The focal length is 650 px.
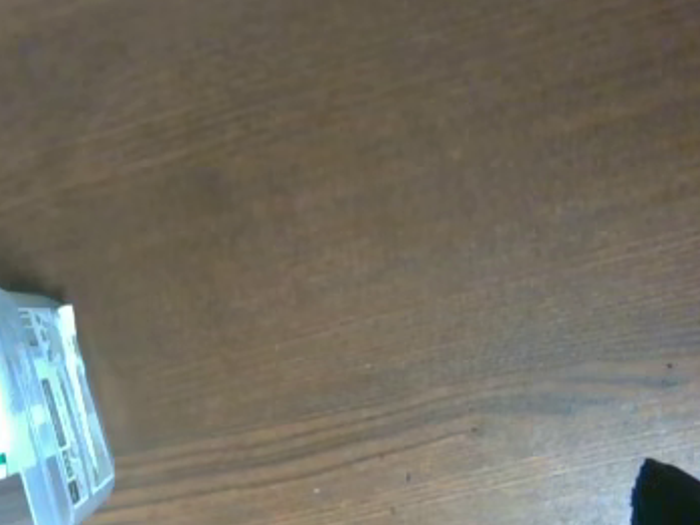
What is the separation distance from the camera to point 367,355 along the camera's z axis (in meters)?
0.33

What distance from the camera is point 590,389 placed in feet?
1.10

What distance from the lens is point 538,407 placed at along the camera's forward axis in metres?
0.33

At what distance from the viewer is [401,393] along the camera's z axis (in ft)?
1.09

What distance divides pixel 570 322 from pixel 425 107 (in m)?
0.13

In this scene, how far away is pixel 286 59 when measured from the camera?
1.127 ft

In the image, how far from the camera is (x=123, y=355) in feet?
1.09

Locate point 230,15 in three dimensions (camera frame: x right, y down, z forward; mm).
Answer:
(-65, -132, 345)

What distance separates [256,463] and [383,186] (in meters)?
0.16

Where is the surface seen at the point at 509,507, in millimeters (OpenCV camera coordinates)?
(77, 121, 330)

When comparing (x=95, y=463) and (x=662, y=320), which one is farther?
(x=662, y=320)

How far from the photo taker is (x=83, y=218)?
1.105 feet

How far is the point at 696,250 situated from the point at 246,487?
252 mm

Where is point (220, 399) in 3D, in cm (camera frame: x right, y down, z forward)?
(-6.8, 7.1, 33.2)

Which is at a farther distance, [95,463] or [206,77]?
[206,77]

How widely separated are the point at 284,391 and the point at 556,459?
0.450ft

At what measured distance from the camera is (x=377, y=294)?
0.34 meters

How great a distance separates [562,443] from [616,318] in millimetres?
67

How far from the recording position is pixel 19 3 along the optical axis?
344 millimetres

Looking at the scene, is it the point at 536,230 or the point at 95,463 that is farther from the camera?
the point at 536,230

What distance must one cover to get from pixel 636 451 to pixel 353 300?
0.507 feet
